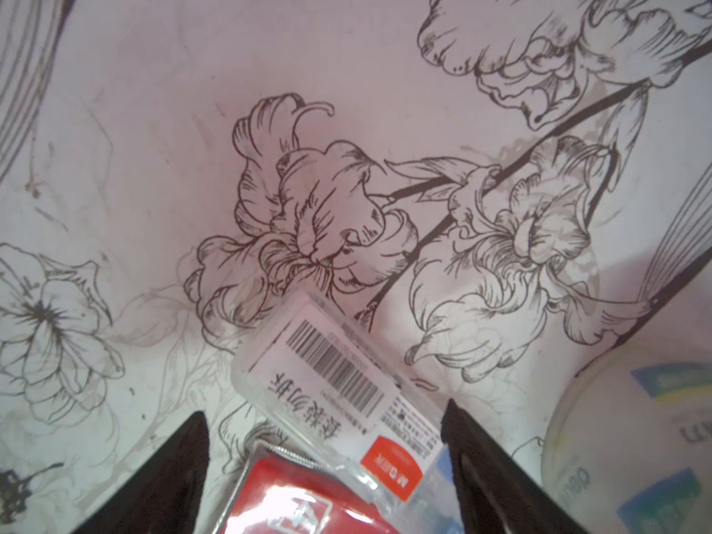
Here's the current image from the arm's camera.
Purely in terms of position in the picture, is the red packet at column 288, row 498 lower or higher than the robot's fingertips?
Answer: lower
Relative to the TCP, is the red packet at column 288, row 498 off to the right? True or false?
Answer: false
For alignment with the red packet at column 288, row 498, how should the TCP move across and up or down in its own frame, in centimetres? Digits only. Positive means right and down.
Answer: (-1.5, 5.1)
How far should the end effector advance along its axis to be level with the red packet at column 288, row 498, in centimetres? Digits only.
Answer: 0.8
